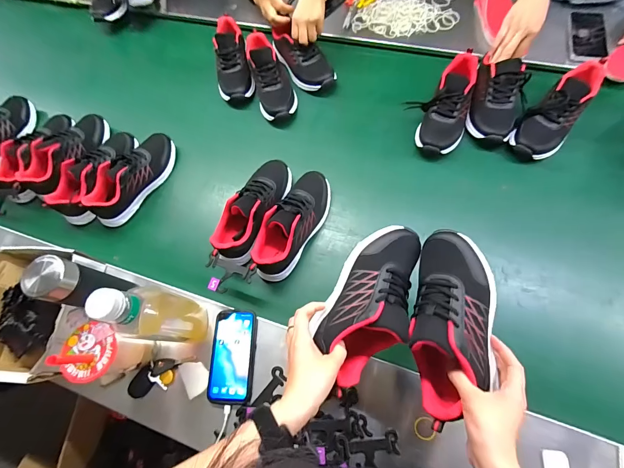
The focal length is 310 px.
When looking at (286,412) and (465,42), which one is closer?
(286,412)

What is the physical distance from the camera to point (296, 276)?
26.30 inches

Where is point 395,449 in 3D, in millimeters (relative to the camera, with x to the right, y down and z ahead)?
(135, 347, 492)

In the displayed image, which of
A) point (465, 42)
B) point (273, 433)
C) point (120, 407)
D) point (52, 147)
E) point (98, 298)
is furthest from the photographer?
point (465, 42)

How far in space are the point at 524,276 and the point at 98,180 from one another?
93.0cm

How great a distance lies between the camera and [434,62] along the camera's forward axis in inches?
32.03

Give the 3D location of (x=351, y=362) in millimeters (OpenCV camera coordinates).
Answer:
(56, 181, 429)

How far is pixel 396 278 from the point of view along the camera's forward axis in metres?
0.447

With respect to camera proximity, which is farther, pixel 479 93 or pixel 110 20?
pixel 110 20

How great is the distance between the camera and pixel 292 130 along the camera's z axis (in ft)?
2.591

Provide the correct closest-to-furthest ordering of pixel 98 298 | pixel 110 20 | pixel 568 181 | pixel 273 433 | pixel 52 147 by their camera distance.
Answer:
pixel 273 433 → pixel 98 298 → pixel 568 181 → pixel 52 147 → pixel 110 20

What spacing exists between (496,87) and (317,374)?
704 millimetres

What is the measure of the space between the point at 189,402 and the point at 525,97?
3.399ft

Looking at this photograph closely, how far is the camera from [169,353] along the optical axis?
0.638m

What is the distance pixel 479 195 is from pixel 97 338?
769 mm

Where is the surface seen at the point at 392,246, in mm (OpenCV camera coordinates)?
(120, 19, 459)

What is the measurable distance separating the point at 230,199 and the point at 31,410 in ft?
4.684

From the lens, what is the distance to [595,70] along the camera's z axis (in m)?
0.665

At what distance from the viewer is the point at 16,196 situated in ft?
2.337

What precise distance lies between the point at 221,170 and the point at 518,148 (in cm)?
67.9

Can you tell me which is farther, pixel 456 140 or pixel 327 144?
pixel 327 144

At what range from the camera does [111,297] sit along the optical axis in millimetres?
397

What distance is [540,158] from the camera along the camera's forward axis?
2.133 feet
